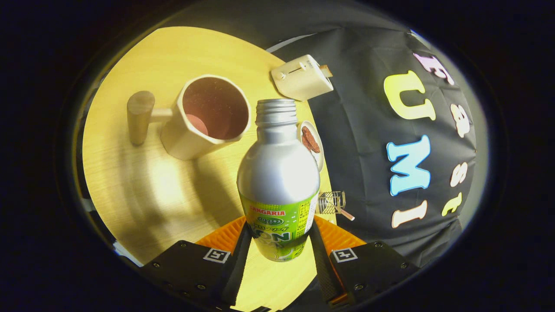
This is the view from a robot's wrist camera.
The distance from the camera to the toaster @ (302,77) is 35 cm.
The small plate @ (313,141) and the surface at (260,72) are 33 cm apart.
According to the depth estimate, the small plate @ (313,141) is 49 cm from the camera.
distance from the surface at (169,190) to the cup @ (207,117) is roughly 14 cm
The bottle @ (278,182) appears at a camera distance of 8 cm.
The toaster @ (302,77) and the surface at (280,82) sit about 8 cm from each other.
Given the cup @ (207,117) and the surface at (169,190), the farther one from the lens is the cup @ (207,117).
